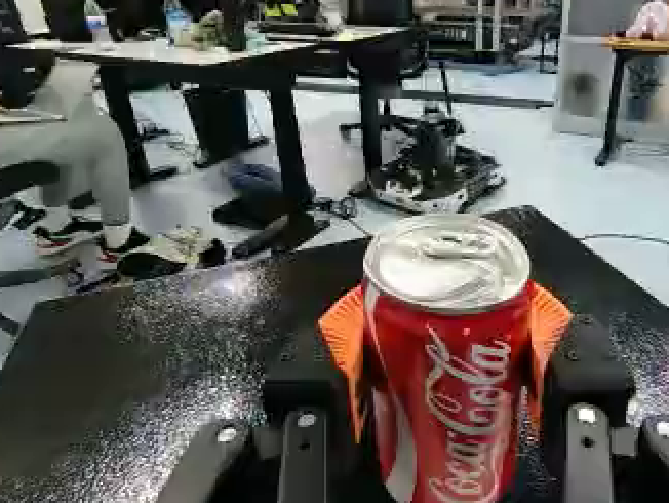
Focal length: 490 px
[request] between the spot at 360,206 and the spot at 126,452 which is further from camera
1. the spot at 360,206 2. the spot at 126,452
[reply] 1
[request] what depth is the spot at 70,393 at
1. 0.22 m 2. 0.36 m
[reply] 2
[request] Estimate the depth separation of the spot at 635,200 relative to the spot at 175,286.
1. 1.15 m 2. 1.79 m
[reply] 2
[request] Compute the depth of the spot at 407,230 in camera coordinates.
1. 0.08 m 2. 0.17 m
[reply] 2
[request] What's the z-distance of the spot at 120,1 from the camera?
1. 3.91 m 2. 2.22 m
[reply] 2
